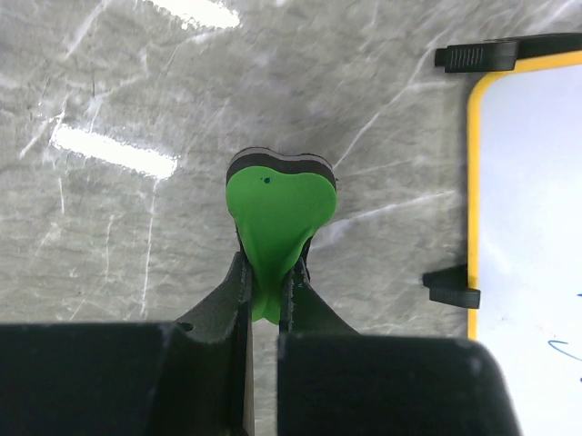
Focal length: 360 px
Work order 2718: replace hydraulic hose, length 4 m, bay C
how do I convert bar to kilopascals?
Multiply the bar value by 100 to get kilopascals.
Which is at less depth: the spot at pixel (448,143) or the spot at pixel (171,387)?
spot at pixel (171,387)
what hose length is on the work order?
4 m
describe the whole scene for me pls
Looking down at a grey, marble-like surface with white veins and bright light reflections. A green-topped object with a dark base sits at the tips of the dark gripper fingers. On the right is part of a white board with a yellow edge, some dark fittings and a few pen marks.
Which has the lower depth value, the spot at pixel (475,302) or the soft eraser block @ (277,204)?
soft eraser block @ (277,204)
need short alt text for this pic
A dark gripper at a green-topped object on a grey veined surface, beside a yellow-edged white board.
